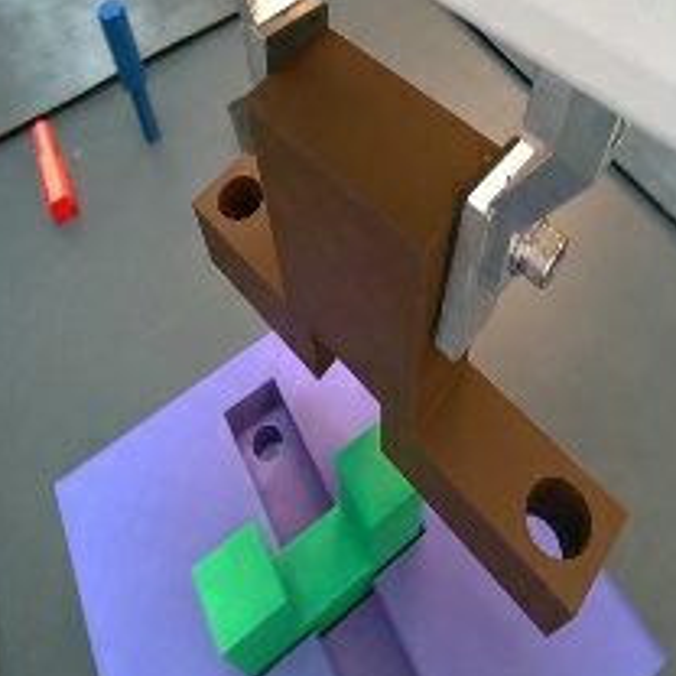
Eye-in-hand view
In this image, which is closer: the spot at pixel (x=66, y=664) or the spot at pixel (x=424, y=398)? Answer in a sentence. In the depth comparison of the spot at pixel (x=66, y=664) and the spot at pixel (x=424, y=398), the closer one is the spot at pixel (x=424, y=398).
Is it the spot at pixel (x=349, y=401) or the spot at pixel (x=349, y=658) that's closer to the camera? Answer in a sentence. Between the spot at pixel (x=349, y=401) and the spot at pixel (x=349, y=658), the one closer to the camera is the spot at pixel (x=349, y=658).
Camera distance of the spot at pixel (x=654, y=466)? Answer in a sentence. The range from the camera to the spot at pixel (x=654, y=466) is 32.7 cm.
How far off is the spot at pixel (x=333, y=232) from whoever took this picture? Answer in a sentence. The camera is separated from the spot at pixel (x=333, y=232) by 14.3 cm.
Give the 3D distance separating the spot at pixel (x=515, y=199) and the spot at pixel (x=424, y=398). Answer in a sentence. The spot at pixel (x=515, y=199) and the spot at pixel (x=424, y=398) sit about 7.1 cm from each other.
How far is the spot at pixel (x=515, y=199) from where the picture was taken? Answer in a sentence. The estimated depth of the spot at pixel (x=515, y=199) from the camera is 10.6 cm.
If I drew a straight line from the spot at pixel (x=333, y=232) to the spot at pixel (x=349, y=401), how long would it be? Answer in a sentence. A straight line from the spot at pixel (x=333, y=232) to the spot at pixel (x=349, y=401) would be 16.8 cm long.
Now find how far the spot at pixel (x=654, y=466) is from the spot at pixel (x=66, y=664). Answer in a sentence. The straight-line distance between the spot at pixel (x=66, y=664) and the spot at pixel (x=654, y=466) is 37.8 cm.
